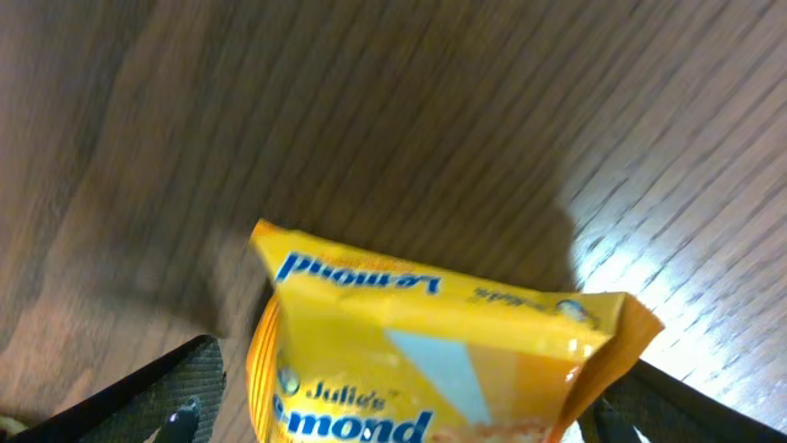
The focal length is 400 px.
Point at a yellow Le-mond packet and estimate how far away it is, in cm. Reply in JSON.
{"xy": [411, 352], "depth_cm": 7.0}
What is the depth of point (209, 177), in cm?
8.7
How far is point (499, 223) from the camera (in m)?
0.085
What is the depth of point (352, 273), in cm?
7.4
